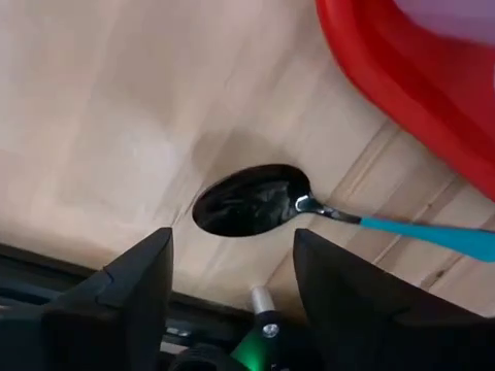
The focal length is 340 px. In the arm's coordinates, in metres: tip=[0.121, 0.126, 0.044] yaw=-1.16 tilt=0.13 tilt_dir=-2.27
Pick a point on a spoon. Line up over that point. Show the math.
Spoon: at (255, 200)
Spot straight below the gripper: (226, 193)
Offset right in the picture ≈ 0.012 m
Offset up in the picture ≈ -0.004 m
Picture right, in the arm's axes = (cos(yaw), sin(yaw)) = (cos(-1.16), sin(-1.16)) = (0.399, -0.917)
Picture up, in the arm's axes = (-sin(yaw), cos(yaw)) = (0.917, 0.399)
Move = offset right * picture right + offset up * picture up = 0.012 * (0.399, -0.917) + (-0.004) * (0.917, 0.399) = (0.001, -0.013) m
New position = tip + move = (0.121, 0.126) + (0.001, -0.013) = (0.122, 0.113) m
Length of the move = sqrt(0.001^2 + (-0.013)^2) = 0.013 m
Already lined up (within 0.02 m)? 0.013 < 0.02, so yes
